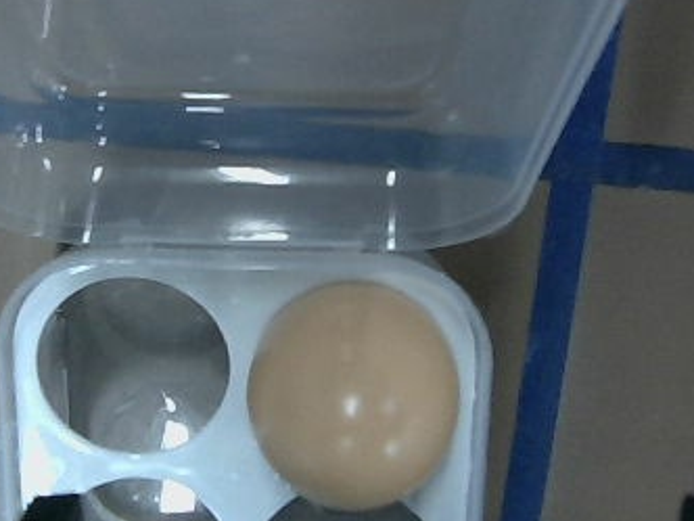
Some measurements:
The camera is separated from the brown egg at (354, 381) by 181 mm.
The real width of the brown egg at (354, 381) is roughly 40 mm.
